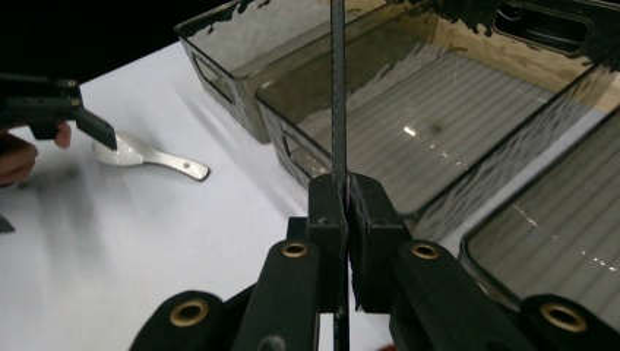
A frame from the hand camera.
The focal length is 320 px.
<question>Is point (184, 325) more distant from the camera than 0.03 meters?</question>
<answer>yes</answer>
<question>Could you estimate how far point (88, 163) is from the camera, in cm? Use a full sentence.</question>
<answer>The camera sees point (88, 163) at a depth of 34.5 centimeters.</answer>
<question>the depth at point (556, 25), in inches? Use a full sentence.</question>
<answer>From where the picture was taken, point (556, 25) is about 11.0 inches away.</answer>
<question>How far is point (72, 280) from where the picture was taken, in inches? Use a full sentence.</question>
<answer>From the viewpoint of this photo, point (72, 280) is 10.0 inches away.</answer>
